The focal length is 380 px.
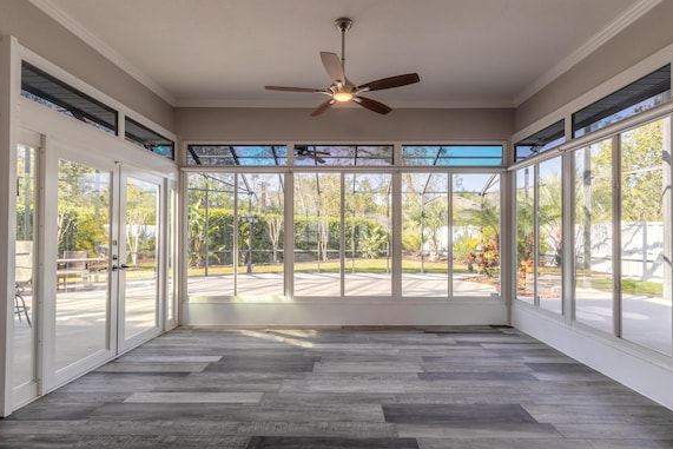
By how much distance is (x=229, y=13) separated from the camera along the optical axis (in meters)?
3.27

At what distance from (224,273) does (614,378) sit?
4.61 meters

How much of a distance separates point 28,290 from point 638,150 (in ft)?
16.2

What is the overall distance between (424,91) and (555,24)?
1.75 metres

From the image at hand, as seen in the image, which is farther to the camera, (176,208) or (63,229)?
(176,208)

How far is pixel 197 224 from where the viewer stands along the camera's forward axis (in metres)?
5.42

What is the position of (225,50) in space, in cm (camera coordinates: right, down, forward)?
(-111, -175, 390)

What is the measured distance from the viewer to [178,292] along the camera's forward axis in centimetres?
533

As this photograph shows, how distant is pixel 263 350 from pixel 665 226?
12.5 feet

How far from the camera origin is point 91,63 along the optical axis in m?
3.70

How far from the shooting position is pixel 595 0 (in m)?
2.98

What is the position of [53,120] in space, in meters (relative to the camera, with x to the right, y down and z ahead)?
(-2.26, -0.83, 3.14)

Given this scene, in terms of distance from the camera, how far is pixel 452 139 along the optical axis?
530 cm

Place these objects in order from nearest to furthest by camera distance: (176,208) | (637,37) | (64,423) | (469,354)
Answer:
(64,423) < (637,37) < (469,354) < (176,208)

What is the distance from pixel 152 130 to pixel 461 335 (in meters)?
4.60

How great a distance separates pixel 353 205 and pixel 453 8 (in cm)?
283

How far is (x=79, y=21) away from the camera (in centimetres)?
341

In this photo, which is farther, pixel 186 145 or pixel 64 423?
pixel 186 145

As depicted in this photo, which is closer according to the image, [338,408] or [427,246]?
[338,408]

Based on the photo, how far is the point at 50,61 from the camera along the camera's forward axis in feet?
10.4

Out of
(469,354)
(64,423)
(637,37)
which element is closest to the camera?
(64,423)

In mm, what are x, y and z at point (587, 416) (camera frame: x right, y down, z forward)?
(1765, 1350, 2581)

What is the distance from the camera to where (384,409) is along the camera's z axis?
2722 millimetres
